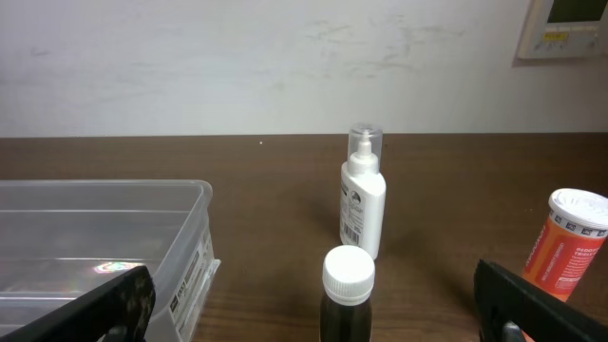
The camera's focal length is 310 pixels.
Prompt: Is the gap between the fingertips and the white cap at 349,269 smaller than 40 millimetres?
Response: Nope.

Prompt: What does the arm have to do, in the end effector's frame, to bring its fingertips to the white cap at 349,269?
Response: 27 millimetres to the right; 54 millimetres down; 65 millimetres forward.

